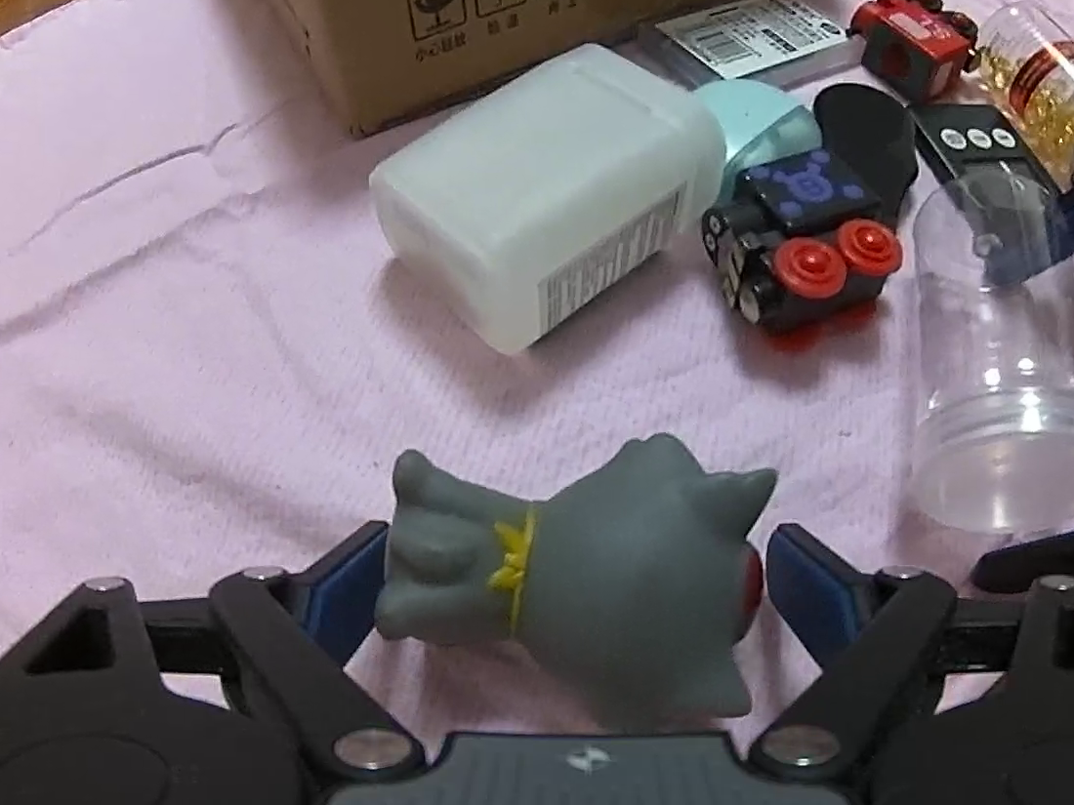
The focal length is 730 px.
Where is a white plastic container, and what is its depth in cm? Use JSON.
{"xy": [576, 171], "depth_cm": 17.9}
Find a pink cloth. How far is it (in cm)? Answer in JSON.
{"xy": [169, 360], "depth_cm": 19.1}
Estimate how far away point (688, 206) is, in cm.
20.2
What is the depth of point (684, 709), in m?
0.123
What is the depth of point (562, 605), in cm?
12.6
